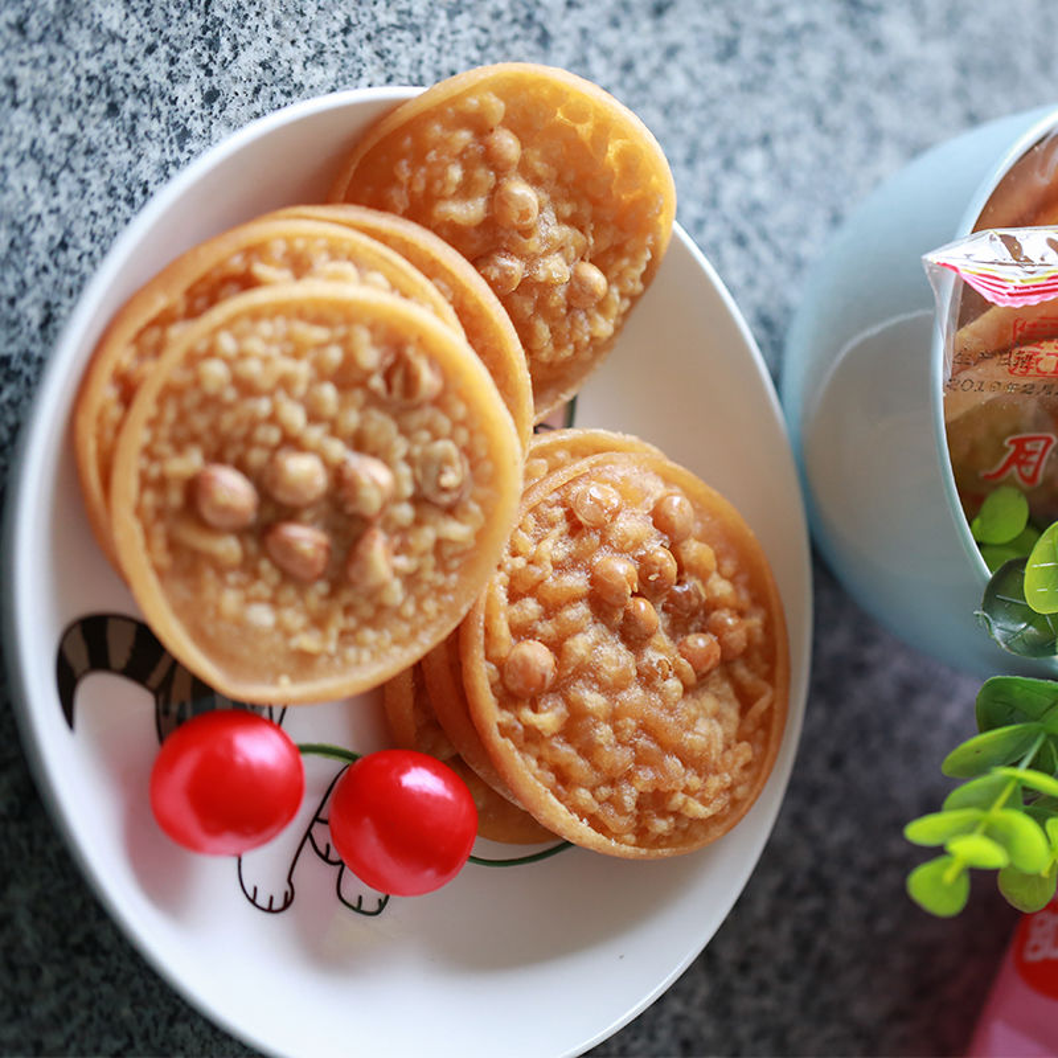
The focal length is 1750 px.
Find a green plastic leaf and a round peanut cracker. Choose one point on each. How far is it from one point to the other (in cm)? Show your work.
Green plastic leaf: pixel (991, 750), depth ≈ 31.9 cm
Round peanut cracker: pixel (314, 491), depth ≈ 28.2 cm
Difference across the image ≈ 12.8 cm
Depth difference = 31.9 - 28.2 = 3.7 cm
Straight-line distance = √(difference across the image² + depth difference²) = √(12.8² + 3.7²) = 13.3 cm
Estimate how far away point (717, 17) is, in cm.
40.0
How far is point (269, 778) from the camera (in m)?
0.294
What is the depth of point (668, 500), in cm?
33.6
